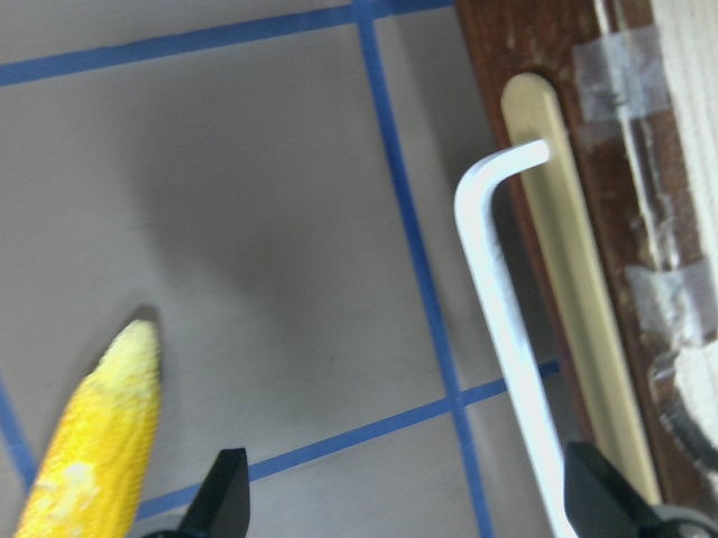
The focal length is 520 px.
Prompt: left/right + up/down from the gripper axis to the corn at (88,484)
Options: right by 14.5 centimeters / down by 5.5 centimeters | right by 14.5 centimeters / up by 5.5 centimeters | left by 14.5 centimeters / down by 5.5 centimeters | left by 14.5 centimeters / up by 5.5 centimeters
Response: left by 14.5 centimeters / down by 5.5 centimeters

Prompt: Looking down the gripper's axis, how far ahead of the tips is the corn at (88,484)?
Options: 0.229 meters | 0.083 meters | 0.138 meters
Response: 0.083 meters

